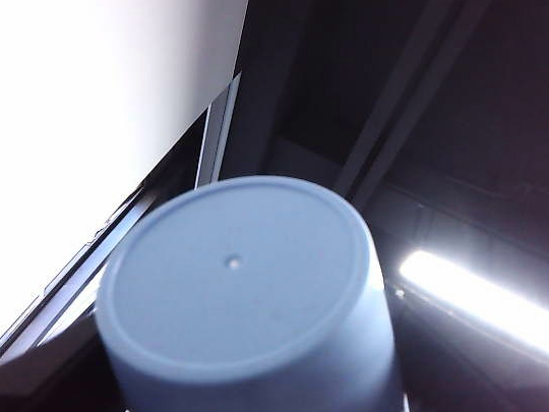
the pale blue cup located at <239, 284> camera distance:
88 mm.
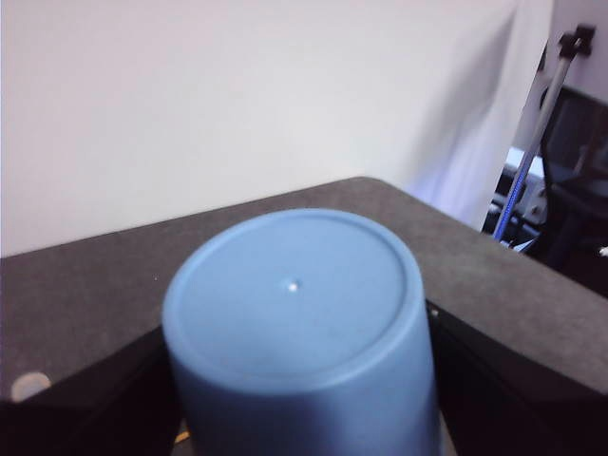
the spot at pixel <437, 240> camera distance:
772 mm.
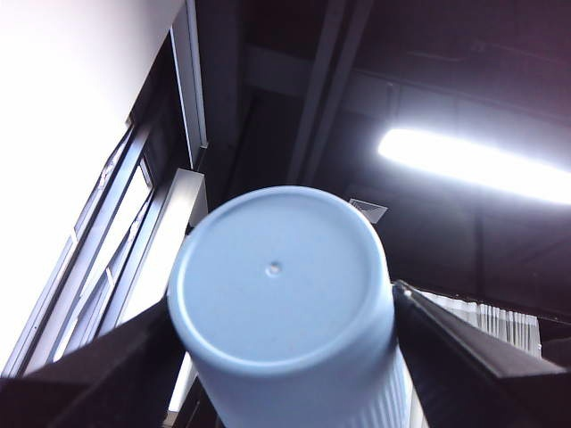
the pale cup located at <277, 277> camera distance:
99 mm.
